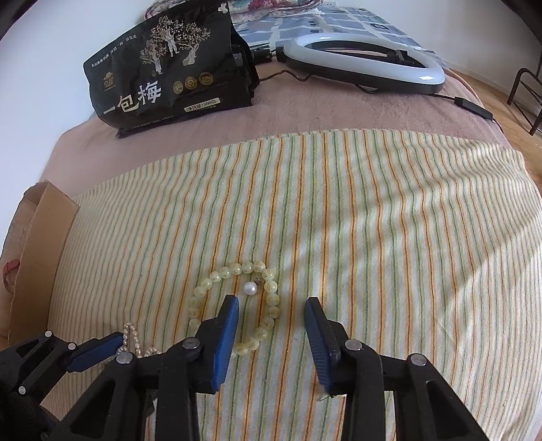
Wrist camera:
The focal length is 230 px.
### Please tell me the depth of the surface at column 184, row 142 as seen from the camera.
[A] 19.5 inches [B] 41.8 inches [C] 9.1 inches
[C] 9.1 inches

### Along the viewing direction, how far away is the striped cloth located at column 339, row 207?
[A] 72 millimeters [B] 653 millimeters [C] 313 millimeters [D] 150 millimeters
[D] 150 millimeters

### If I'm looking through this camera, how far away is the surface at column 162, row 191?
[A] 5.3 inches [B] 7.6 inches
[B] 7.6 inches

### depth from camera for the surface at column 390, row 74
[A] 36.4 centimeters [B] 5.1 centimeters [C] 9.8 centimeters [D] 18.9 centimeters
[D] 18.9 centimeters

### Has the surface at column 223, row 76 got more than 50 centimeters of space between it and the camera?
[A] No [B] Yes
[A] No

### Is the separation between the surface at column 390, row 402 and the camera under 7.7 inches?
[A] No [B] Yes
[B] Yes

